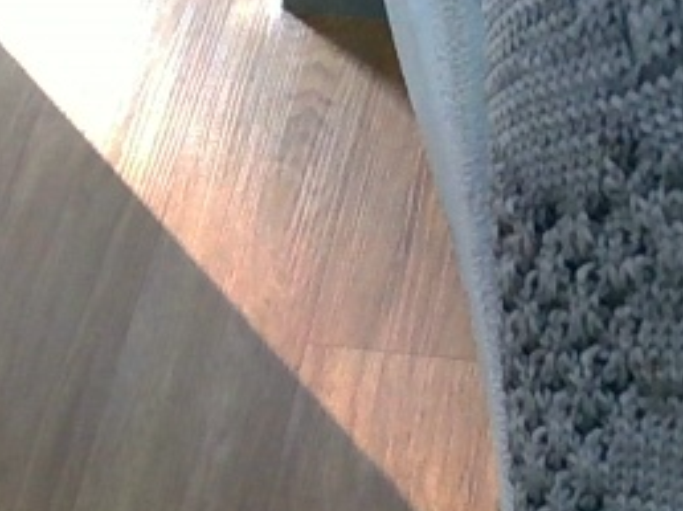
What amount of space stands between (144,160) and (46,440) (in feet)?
0.573

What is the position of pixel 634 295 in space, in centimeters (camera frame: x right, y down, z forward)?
(2.1, 0.3, 7.3)

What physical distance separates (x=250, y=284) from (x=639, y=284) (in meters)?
0.512

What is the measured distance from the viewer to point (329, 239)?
23.11 inches

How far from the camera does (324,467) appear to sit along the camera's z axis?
1.706 feet

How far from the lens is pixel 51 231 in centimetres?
62.0

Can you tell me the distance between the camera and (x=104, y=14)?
70.1cm

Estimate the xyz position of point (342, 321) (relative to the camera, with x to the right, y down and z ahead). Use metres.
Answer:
(0.002, 0.036, 0.560)

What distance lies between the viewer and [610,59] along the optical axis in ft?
0.247

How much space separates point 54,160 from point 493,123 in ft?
1.925

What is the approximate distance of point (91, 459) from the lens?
54.4 centimetres

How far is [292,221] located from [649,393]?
52.7 centimetres

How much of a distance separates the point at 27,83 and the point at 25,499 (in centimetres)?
26.9

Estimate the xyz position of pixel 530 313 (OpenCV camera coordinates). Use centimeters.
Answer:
(1.5, 0.5, 8.4)

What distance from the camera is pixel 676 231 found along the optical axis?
7.0cm

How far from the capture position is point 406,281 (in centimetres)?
56.6

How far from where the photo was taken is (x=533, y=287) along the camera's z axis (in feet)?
0.273
